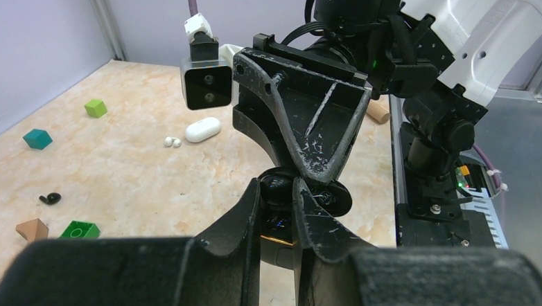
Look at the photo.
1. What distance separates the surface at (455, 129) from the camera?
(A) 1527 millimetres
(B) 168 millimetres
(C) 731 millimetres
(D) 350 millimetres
D
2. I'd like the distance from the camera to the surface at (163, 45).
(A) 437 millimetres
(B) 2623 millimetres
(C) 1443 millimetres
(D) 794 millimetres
D
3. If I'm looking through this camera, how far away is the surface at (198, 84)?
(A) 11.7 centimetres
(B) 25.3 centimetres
B
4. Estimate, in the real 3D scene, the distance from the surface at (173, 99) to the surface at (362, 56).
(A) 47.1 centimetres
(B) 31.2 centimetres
A
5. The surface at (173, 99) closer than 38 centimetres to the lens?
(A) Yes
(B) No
B
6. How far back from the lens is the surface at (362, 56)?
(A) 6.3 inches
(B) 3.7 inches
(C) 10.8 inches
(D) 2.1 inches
C
